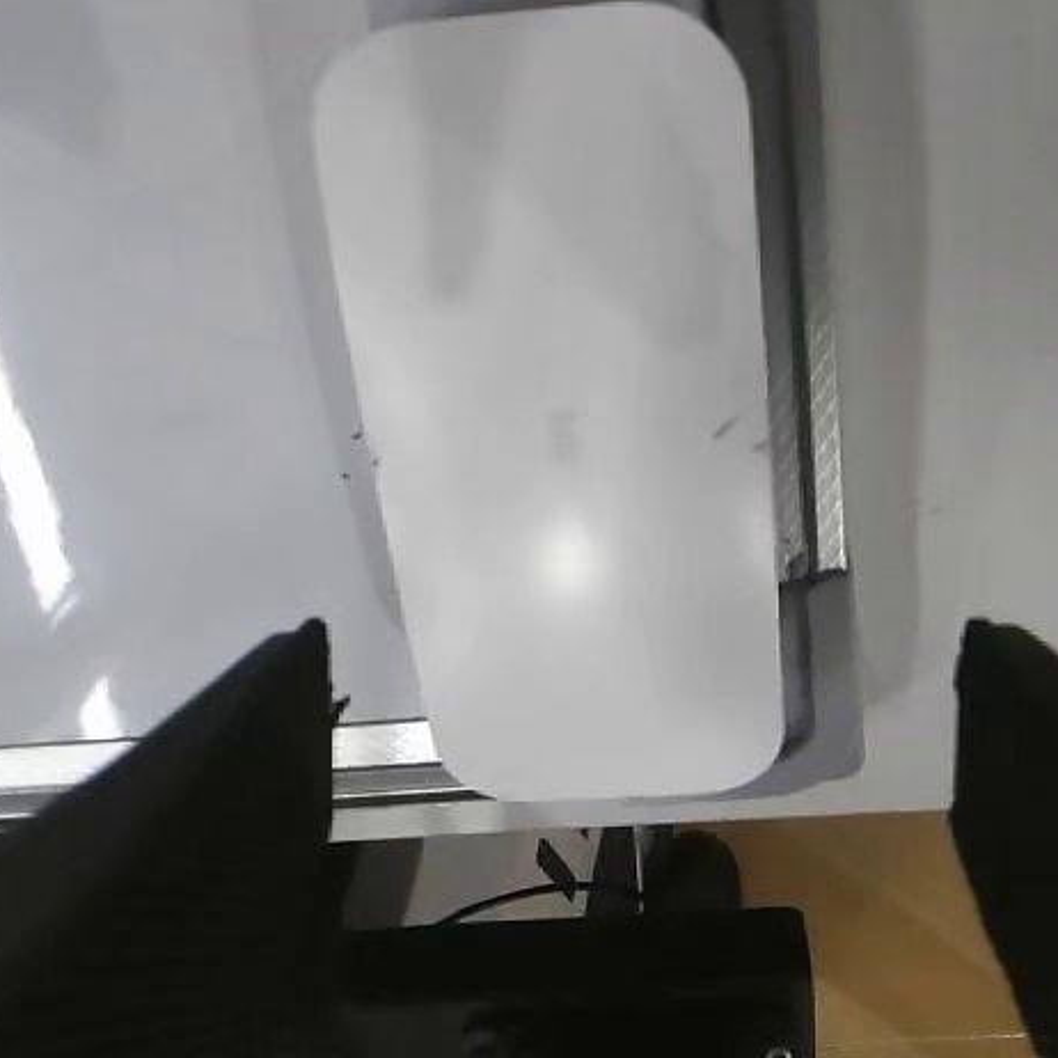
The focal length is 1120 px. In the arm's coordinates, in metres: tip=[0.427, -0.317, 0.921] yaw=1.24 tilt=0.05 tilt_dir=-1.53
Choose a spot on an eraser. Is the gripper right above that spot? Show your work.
Eraser: pixel (555, 397)
Spot straight below the gripper: (649, 473)
Error right in the image: about -0.015 m
Error up in the image: about 0.012 m
Image right, in the arm's axes = (cos(yaw), sin(yaw)) = (cos(1.24), sin(1.24)) = (0.325, 0.946)
Image up, in the arm's axes = (-sin(yaw), cos(yaw)) = (-0.946, 0.325)
Move = error right * image right + error up * image up = -0.015 * (0.325, 0.946) + 0.012 * (-0.946, 0.325) = (-0.016, -0.010) m
New position = tip + move = (0.427, -0.317) + (-0.016, -0.010) = (0.411, -0.327) m
Length of the move = sqrt((-0.016)^2 + (-0.010)^2) = 0.019 m
Lined up (within 0.02 m)? 0.019 < 0.02, so yes
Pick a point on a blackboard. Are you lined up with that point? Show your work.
Blackboard: pixel (120, 303)
Spot straight below the gripper: (649, 473)
Error right in the image: about -0.094 m
Error up in the image: about 0.014 m
Image right, in the arm's axes = (cos(yaw), sin(yaw)) = (cos(1.24), sin(1.24)) = (0.325, 0.946)
Image up, in the arm's axes = (-sin(yaw), cos(yaw)) = (-0.946, 0.325)
Move = error right * image right + error up * image up = -0.094 * (0.325, 0.946) + 0.014 * (-0.946, 0.325) = (-0.044, -0.084) m
New position = tip + move = (0.427, -0.317) + (-0.044, -0.084) = (0.383, -0.401) m
Length of the move = sqrt((-0.044)^2 + (-0.084)^2) = 0.095 m
Lined up (within 0.02 m)? 0.095 >= 0.02, so no
